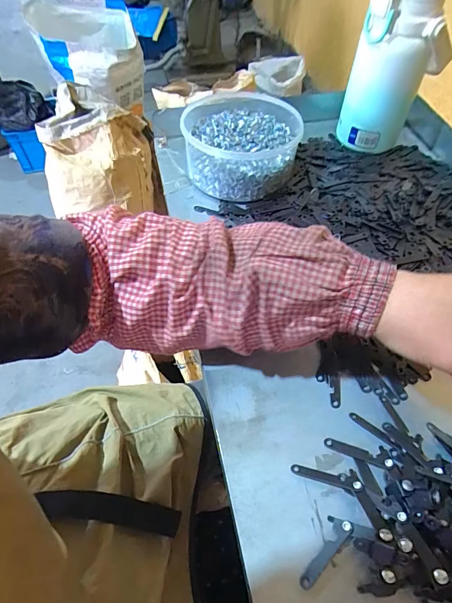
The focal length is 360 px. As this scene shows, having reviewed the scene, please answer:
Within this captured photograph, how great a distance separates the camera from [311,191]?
46.5cm

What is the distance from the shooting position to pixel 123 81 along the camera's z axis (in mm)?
1378

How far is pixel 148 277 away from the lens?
10.86 inches

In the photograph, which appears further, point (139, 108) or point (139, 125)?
point (139, 108)

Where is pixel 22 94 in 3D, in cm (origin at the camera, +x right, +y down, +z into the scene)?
(-96.7, -97.5, 182.6)

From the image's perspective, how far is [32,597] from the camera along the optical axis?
206mm

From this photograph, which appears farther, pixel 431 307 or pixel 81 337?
pixel 81 337

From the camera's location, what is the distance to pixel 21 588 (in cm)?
20.0

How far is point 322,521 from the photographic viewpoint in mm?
244

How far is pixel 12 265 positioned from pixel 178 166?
34.5 centimetres

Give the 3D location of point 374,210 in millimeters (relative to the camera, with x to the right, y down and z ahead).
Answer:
(175, -105, 434)

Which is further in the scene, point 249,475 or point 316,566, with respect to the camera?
point 249,475

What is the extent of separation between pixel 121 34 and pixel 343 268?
1583 millimetres

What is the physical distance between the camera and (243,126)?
491mm

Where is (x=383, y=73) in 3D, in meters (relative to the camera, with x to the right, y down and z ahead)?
(0.201, -0.288, 0.489)

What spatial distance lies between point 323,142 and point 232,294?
411 mm

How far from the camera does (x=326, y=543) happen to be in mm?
234

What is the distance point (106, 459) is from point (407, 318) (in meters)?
0.385

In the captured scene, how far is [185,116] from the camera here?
0.481 meters

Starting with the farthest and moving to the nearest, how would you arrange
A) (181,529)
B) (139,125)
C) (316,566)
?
(139,125) → (181,529) → (316,566)

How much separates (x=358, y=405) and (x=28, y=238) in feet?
0.919

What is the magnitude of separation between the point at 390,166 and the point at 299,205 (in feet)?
0.549

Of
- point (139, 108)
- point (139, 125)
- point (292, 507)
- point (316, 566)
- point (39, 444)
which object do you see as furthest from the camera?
point (139, 108)
